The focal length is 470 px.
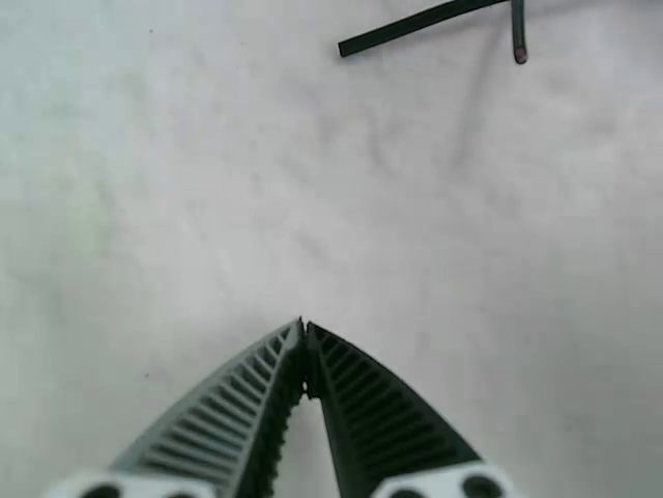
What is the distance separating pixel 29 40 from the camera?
0.502 feet

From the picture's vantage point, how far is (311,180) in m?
0.133

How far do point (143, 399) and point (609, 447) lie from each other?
12.3cm

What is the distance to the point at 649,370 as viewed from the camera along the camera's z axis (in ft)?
0.385

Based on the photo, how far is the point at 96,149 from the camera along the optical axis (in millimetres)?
144

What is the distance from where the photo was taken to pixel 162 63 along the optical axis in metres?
0.144

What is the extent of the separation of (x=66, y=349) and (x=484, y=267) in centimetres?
12.1

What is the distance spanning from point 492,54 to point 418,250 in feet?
0.188

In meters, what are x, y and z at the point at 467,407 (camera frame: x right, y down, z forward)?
(0.038, 0.042, 0.122)

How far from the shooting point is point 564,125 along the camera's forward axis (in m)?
0.125

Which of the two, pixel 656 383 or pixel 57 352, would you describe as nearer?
pixel 656 383

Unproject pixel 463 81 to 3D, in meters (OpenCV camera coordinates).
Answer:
(0.039, -0.044, 0.130)

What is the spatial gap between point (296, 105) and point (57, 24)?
0.279ft

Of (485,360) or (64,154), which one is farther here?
(64,154)

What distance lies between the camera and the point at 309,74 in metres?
0.136

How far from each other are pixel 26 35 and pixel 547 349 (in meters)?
0.183

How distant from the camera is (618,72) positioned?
0.124 metres

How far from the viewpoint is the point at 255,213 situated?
0.134 meters

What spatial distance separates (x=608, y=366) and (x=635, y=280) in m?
0.023

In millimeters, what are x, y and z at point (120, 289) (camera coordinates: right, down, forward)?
(-58, 14, 138)
